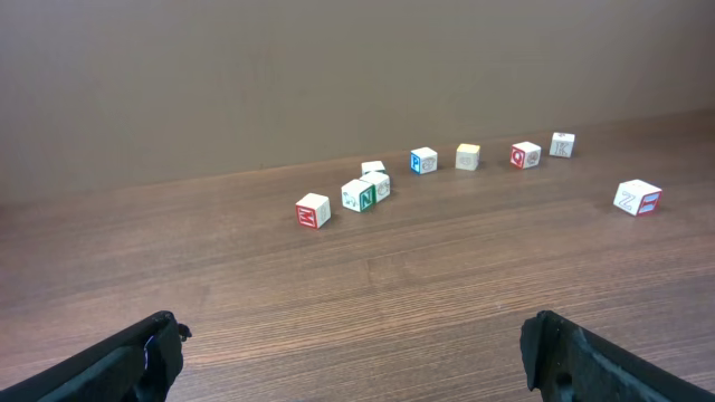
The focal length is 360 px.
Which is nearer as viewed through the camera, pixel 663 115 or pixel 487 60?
pixel 487 60

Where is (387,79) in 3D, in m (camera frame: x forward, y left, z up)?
(0.572, -0.046, 0.193)

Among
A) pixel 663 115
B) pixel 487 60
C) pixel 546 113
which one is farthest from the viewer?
pixel 663 115

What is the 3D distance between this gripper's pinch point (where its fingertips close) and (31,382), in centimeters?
6.4

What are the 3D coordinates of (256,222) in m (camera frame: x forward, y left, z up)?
(0.467, 0.131, -0.026)

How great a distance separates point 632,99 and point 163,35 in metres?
0.793

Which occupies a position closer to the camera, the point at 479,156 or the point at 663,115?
the point at 479,156

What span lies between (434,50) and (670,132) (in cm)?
44.2

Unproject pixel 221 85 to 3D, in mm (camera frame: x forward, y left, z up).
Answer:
(536, 202, 173)

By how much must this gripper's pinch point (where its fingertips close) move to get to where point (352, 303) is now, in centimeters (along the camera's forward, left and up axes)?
(24.0, 0.4, -6.0)

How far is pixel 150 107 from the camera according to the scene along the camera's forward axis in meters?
0.535

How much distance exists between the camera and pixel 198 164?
1.936ft

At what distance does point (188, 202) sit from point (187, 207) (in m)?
0.012

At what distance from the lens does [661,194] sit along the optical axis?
0.454 m

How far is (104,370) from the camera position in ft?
0.221

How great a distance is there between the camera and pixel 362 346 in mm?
293

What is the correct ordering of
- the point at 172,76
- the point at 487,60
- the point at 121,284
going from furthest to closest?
the point at 487,60 → the point at 172,76 → the point at 121,284

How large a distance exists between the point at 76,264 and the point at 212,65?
31.2 centimetres

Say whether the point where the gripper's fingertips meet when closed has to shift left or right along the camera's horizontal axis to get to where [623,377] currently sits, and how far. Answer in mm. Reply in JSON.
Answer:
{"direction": "right", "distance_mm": 48}

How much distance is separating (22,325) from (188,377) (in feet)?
0.641

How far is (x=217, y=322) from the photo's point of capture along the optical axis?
32.6 cm

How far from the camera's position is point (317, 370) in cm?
27.7

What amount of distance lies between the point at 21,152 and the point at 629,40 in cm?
98.5

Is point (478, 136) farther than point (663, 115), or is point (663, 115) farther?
point (663, 115)

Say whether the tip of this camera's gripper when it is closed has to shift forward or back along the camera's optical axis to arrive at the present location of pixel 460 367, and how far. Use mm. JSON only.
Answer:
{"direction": "forward", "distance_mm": 175}

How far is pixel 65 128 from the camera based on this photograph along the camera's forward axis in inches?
20.88

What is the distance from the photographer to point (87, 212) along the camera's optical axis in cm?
52.2
